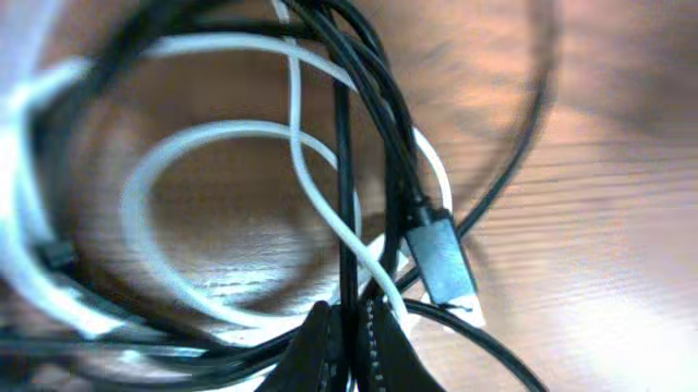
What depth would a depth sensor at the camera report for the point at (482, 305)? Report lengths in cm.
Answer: 14.5 centimetres
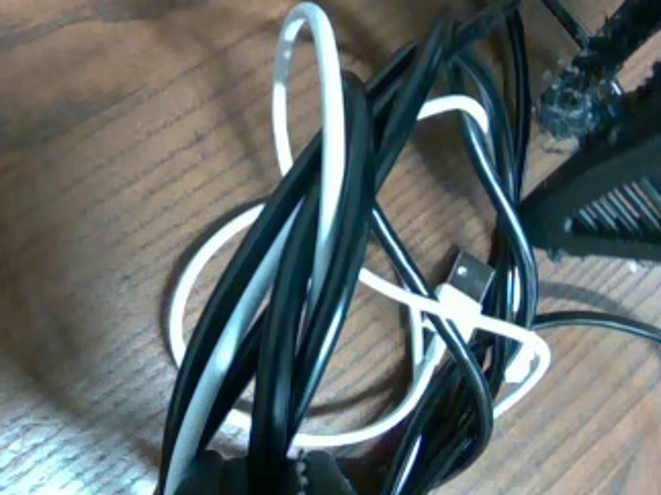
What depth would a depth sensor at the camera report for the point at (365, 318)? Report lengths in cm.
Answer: 18.4 centimetres
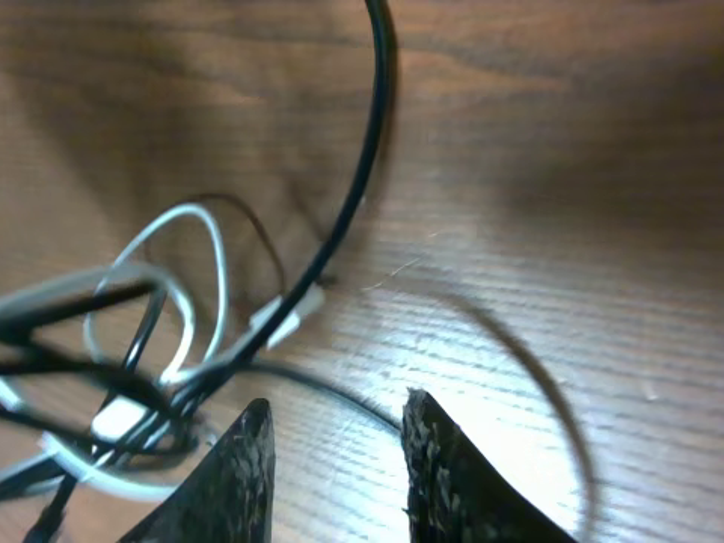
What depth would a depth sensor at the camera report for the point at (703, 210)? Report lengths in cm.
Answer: 12.6 centimetres
